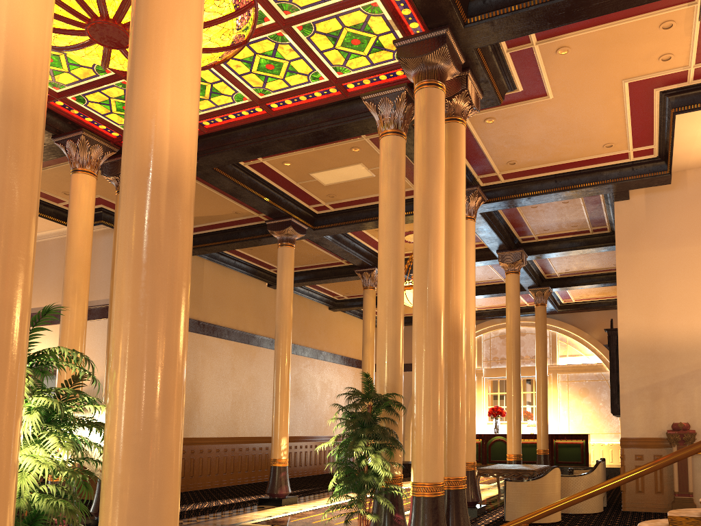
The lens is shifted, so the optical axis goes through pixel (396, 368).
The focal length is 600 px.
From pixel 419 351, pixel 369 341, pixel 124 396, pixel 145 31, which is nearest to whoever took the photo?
pixel 124 396

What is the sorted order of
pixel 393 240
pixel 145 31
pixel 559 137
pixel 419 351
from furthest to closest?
1. pixel 559 137
2. pixel 393 240
3. pixel 419 351
4. pixel 145 31

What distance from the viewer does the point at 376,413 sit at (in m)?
6.66

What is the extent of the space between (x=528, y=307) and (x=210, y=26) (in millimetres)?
17677

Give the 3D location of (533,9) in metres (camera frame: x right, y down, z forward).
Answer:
(1.39, -3.81, 6.30)

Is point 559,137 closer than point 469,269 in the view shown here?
Yes

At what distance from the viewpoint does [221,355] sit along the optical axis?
53.1ft

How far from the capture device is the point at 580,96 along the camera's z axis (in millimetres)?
8479

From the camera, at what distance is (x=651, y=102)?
8.64 metres

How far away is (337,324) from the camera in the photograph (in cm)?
2231

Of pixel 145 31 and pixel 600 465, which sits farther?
pixel 600 465

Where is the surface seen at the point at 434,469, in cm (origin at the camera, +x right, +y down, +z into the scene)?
(41, 106, 629)

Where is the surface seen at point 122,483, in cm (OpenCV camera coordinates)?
(-123, 51, 267)

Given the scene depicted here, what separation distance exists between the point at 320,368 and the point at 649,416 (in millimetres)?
12519

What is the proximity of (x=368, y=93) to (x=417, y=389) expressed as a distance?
414 cm

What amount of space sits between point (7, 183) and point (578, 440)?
1889cm

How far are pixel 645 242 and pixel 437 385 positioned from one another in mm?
6980

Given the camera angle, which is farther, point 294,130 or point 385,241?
point 294,130

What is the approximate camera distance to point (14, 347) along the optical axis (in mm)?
2120

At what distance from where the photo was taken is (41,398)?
284cm

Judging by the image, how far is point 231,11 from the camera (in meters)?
6.36

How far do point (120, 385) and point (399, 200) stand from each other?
5.65 metres

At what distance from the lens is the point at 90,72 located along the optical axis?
7870 millimetres
